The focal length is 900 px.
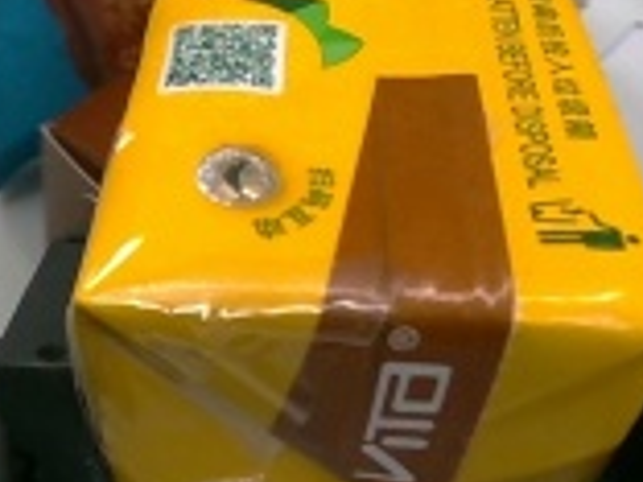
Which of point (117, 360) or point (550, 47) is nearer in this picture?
point (117, 360)

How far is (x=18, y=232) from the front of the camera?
0.22 metres

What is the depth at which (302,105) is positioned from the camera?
0.07 metres

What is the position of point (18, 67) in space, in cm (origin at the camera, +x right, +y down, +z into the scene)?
(-6.8, -3.9, 19.5)

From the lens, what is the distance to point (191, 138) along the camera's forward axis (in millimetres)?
68

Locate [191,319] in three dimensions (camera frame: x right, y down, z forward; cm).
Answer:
(-0.9, 0.5, 5.9)

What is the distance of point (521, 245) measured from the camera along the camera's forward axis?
0.215 ft

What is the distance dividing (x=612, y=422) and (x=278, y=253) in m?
0.03

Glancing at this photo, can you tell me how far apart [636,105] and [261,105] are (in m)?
0.25

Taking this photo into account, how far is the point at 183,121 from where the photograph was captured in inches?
2.73

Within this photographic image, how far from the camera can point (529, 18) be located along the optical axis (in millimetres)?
85

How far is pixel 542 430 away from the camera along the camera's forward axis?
0.07 m

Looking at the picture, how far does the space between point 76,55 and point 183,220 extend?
15.9 cm

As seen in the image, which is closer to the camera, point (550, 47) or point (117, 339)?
point (117, 339)

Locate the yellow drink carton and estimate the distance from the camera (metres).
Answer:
[368,319], 0.060 metres

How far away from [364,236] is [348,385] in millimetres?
11

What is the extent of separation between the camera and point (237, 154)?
0.07 meters
